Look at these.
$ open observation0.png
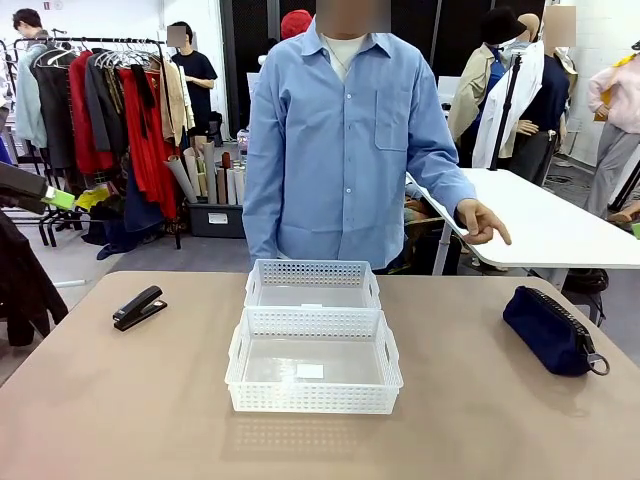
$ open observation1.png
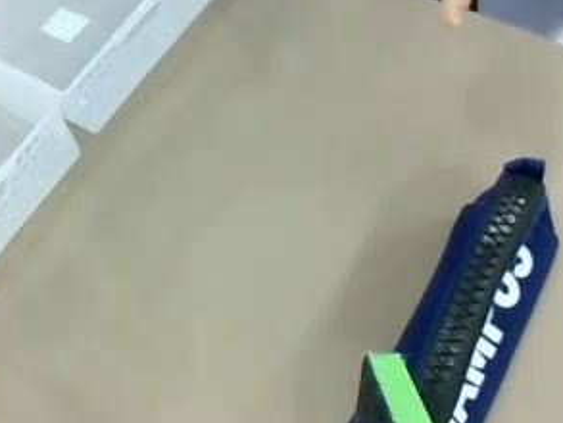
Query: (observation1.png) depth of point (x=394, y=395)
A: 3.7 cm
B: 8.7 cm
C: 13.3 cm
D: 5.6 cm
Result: C
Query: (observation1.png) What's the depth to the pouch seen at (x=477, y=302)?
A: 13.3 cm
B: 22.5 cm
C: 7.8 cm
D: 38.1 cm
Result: D
